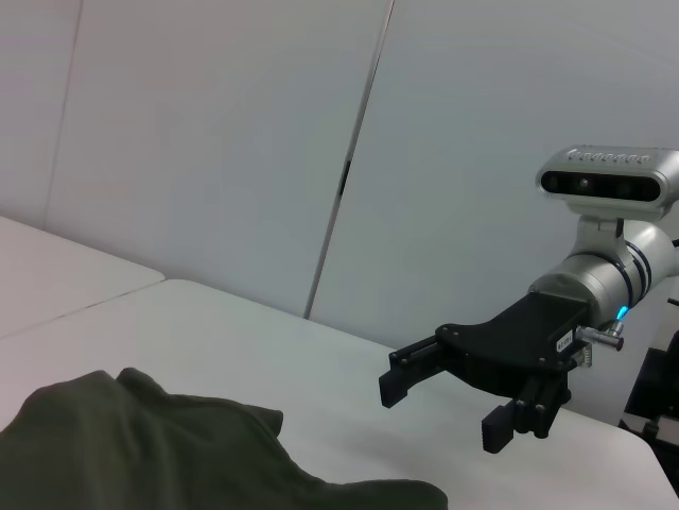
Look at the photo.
Tell me how far into the scene point (20, 34) sits, measured from the camera. Answer in centimetres.
=> 82.7
How far away from the viewer does point (594, 119) sit (centimetres)?
=> 68.7
Estimate the distance that separates point (300, 218) and point (20, 34). Answer in centimetres.
=> 43.0
distance camera point (190, 352)
Answer in centimetres.
=> 60.5
